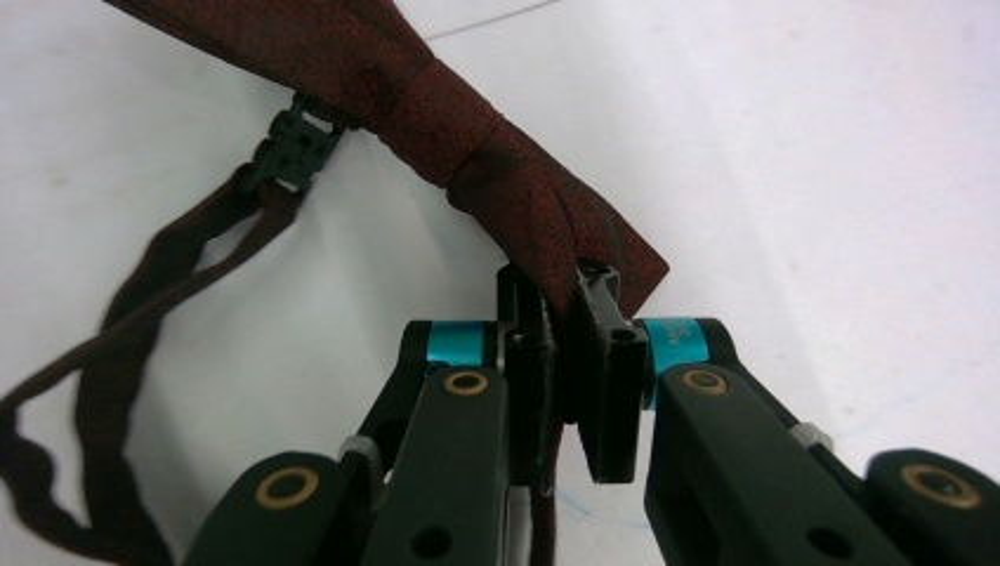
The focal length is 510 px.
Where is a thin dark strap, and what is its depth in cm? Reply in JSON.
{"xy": [112, 354], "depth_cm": 10.5}
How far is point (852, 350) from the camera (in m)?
0.134
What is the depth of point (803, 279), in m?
0.133
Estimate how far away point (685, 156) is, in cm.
13.0
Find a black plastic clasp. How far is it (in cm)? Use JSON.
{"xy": [288, 147], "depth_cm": 11.0}
